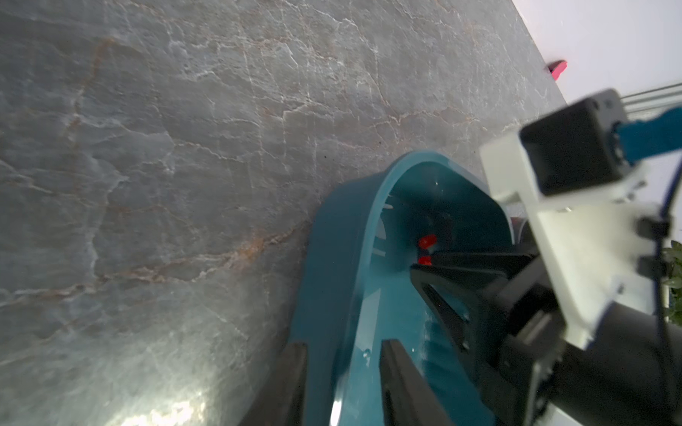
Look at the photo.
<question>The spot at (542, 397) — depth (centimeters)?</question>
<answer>about 11.5 cm</answer>
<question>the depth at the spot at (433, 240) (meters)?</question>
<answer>about 0.228 m</answer>
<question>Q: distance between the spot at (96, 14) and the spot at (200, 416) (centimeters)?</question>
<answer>about 17.2 cm</answer>
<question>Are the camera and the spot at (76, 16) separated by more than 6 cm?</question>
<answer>yep</answer>
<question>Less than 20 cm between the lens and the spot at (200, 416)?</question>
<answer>yep</answer>
